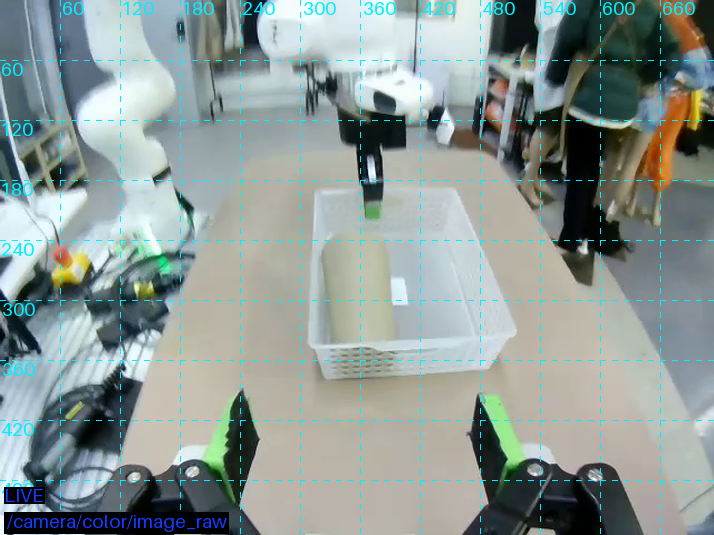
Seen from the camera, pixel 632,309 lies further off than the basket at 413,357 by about fifty-one inches.
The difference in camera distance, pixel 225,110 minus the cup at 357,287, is one hundred thirty-four inches.
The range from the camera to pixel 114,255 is thirty inches.
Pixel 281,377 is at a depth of seventeen inches.
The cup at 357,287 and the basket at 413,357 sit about four inches from each other.
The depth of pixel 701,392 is fifty-one inches.
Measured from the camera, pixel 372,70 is seventeen inches away.
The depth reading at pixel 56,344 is twenty-five inches.
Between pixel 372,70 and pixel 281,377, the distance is fourteen inches.
